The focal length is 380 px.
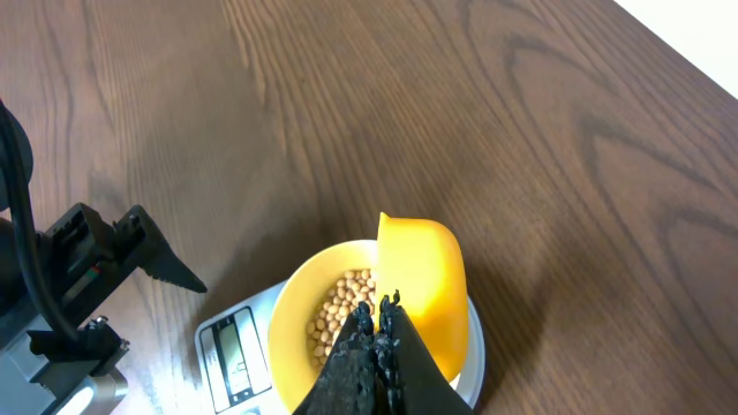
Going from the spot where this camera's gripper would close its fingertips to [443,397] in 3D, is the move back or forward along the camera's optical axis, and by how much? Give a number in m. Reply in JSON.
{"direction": "back", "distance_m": 0.037}

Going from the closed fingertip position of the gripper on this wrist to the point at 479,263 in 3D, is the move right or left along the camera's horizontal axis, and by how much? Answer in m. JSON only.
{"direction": "right", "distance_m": 0.093}

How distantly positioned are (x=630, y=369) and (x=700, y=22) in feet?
0.919

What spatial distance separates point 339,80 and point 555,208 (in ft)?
0.824

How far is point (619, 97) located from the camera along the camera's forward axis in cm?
32.8

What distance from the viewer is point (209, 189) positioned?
39.4 cm

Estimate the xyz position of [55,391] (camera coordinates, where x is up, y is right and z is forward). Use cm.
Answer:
(-8.3, -13.8, 16.5)

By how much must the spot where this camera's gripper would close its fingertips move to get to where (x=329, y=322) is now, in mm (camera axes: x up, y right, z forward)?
(-48, -26, 172)

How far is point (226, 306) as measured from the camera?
0.342 meters

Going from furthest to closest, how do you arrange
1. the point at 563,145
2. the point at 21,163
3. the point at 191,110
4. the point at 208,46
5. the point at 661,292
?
the point at 208,46, the point at 191,110, the point at 563,145, the point at 661,292, the point at 21,163

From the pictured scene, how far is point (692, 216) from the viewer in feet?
0.922

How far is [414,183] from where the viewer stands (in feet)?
1.123

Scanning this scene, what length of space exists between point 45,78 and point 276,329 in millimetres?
562

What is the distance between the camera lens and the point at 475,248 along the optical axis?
0.309 meters

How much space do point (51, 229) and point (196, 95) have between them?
25.7cm

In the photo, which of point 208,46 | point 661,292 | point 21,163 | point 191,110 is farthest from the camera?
point 208,46

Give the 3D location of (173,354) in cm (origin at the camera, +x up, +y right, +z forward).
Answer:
(-13.6, -17.5, 33.8)

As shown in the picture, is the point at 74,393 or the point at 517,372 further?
the point at 517,372

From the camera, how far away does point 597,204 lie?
300 mm

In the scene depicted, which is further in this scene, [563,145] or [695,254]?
[563,145]

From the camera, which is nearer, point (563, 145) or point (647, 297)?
point (647, 297)

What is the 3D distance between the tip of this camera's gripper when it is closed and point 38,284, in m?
0.177

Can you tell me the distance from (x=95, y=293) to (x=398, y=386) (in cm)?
22.5

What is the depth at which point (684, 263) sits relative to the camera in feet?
0.891

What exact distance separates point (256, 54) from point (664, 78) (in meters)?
0.419

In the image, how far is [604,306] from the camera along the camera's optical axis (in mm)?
273

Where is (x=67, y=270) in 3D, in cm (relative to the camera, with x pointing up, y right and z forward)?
(-3.6, -16.5, 20.5)
